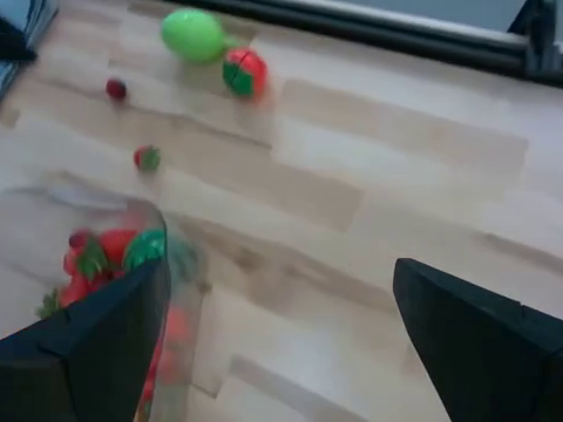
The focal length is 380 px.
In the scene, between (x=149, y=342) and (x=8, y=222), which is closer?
(x=149, y=342)

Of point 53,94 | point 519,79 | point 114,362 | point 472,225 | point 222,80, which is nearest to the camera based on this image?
point 114,362

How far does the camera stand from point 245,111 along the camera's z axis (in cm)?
38.8

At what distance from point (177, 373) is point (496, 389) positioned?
300mm

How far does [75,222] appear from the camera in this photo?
39.5cm

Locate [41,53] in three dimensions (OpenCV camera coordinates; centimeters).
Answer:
(-30.4, -20.0, 46.1)

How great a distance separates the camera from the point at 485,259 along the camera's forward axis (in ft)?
1.046

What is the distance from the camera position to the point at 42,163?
420 mm

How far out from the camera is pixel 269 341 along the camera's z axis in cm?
33.3

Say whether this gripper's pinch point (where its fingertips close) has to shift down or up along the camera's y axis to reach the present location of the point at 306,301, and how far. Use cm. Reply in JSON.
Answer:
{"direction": "down", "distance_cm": 6.1}

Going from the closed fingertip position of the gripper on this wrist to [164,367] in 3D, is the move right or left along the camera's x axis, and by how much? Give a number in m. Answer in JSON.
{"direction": "left", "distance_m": 0.098}

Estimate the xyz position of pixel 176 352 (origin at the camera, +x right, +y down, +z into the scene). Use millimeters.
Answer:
(-88, 118, 314)

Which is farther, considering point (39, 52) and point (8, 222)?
point (39, 52)

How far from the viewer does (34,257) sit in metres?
0.393

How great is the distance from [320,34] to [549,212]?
26.2 cm

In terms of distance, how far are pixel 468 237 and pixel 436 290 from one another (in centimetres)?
26.3

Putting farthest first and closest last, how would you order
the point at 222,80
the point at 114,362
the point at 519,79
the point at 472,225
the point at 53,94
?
the point at 53,94 → the point at 222,80 → the point at 519,79 → the point at 472,225 → the point at 114,362

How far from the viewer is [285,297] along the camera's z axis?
33.9cm

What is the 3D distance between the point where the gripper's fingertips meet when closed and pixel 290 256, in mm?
238

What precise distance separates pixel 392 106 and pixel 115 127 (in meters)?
0.292

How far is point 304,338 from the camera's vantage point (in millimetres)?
329

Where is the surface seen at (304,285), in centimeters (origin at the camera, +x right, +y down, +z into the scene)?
(2.0, 6.5, 33.9)

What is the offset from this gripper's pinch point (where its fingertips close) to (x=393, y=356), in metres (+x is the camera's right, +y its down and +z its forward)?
(0.087, 0.099, 0.204)

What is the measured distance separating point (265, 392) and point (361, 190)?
19.4cm

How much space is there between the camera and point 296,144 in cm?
37.1

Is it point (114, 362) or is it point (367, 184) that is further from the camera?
point (367, 184)

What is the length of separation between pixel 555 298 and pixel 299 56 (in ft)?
1.006
